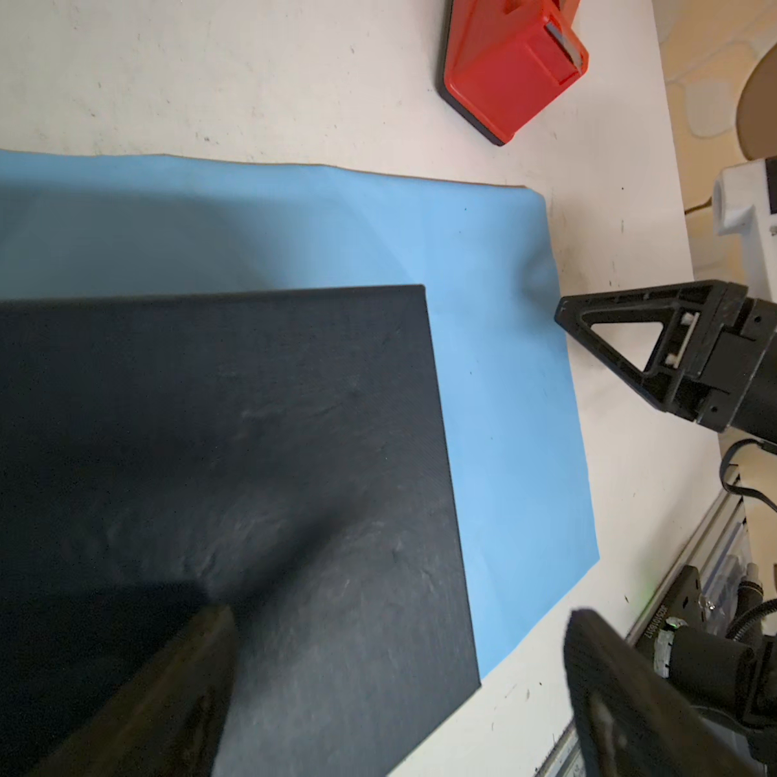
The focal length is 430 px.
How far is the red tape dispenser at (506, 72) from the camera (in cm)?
23.5
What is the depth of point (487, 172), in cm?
28.1
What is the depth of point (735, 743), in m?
0.337
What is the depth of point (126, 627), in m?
0.085
